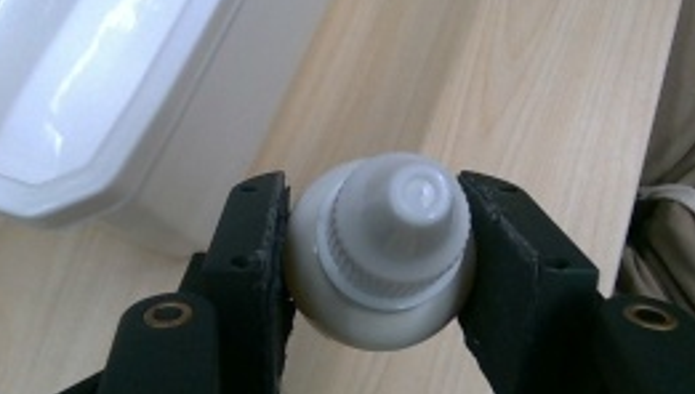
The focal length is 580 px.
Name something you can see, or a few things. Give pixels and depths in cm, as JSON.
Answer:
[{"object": "white bottle", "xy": [379, 251], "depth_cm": 8.0}]

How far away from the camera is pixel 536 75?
0.272 m

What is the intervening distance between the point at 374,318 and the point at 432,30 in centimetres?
21.8

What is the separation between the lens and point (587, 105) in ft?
0.878

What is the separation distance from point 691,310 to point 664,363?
31.9 cm

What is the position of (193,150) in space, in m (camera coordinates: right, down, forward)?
(-0.051, -0.015, 0.190)

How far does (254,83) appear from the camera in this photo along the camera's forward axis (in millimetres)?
223

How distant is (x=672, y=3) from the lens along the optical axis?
0.922 ft

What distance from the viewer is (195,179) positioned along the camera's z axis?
0.198 meters

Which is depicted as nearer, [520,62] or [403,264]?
[403,264]

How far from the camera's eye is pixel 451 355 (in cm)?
24.0

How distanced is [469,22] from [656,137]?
172 mm

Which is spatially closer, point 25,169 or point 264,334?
point 264,334

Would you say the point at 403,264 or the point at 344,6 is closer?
the point at 403,264

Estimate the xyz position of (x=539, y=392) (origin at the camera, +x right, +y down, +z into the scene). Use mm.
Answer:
(26, 26, 80)

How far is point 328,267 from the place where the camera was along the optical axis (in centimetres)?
8.7

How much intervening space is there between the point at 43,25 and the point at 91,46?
0.095 ft

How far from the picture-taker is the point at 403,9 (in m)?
0.282
